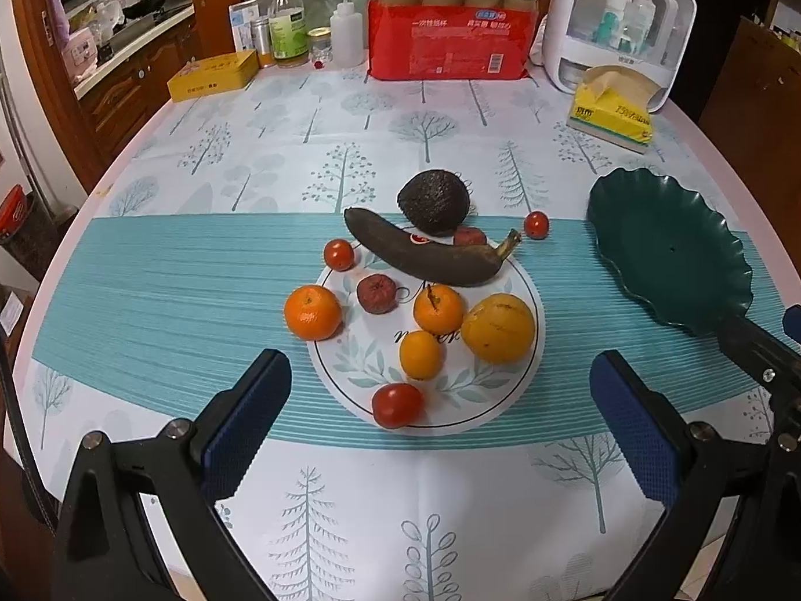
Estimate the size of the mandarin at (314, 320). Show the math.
Real size ≈ 4.3 cm
Opposite edges: (308, 285), (318, 341)
Apparent size = sqrt((318 - 308)^2 + (341 - 285)^2) = 57 px
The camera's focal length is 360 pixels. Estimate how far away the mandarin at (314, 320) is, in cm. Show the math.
Distance = focal length * real size / apparent size = 360 * 4.3 / 57 = 27.2 cm
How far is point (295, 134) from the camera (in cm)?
44.8
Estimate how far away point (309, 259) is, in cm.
32.1
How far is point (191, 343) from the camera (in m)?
0.254
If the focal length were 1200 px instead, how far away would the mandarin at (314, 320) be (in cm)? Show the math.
Distance = focal length * real size / apparent size = 1200 * 4.3 / 57 = 90.5 cm
